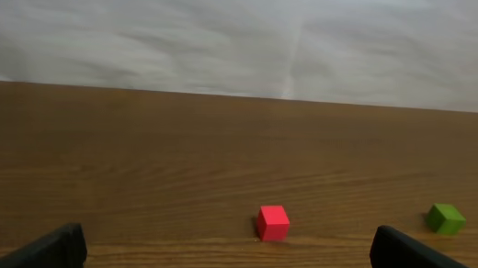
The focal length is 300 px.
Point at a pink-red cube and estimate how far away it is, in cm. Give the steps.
Position in the image: (274, 223)
Opposite edges: (273, 206), (273, 240)
Span in pixels = 240 − 206 = 34 px
Real span ≈ 3.7 cm
Distance from the camera = focal length × real span / span in pixels = 300 × 3.7 / 34 = 32.6 cm
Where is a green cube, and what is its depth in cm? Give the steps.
Position in the image: (444, 217)
Opposite edges: (433, 231), (456, 208)
Span in pixels = √((456 − 433)² + (231 − 208)²) = 33 px
Real span ≈ 4.1 cm
Distance from the camera = focal length × real span / span in pixels = 300 × 4.1 / 33 = 37.3 cm
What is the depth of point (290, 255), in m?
0.309
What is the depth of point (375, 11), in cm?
60.6
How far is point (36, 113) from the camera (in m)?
0.487
